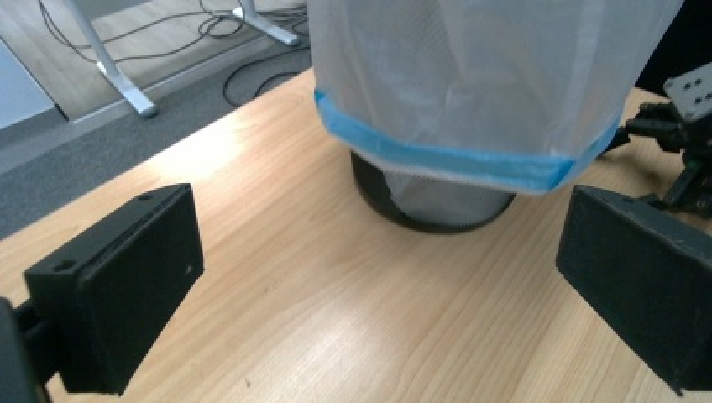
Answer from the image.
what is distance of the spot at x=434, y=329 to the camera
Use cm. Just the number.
31
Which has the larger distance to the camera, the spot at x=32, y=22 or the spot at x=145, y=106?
spot at x=32, y=22
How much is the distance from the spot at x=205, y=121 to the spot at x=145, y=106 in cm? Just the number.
26
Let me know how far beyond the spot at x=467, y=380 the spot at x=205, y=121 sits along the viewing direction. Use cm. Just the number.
116
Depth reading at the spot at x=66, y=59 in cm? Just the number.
174
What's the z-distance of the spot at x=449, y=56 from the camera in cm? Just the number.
19
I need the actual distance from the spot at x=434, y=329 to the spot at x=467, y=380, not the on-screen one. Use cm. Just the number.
5
